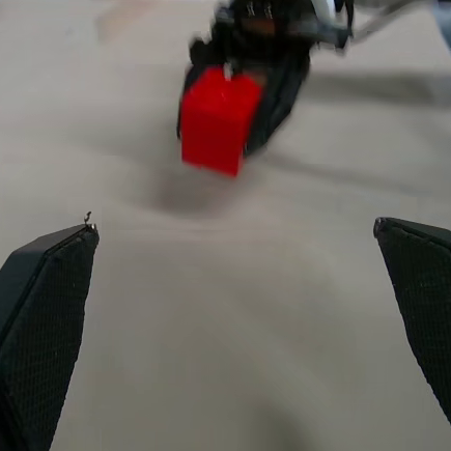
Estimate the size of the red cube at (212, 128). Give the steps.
Real span ≈ 4.4 cm
Opposite edges: (201, 166), (228, 77)
Span in pixels = √((228 − 201)² + (166 − 77)²) = 93 px
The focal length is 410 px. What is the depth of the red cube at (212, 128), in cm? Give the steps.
Depth = focal length × real span / span in pixels = 410 × 4.4 / 93 = 19.4 cm
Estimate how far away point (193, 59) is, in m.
0.237
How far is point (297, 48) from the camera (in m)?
0.218
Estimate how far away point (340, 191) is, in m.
0.224
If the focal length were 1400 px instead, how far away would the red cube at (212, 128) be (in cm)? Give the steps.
Depth = focal length × real span / span in pixels = 1400 × 4.4 / 93 = 66.2 cm
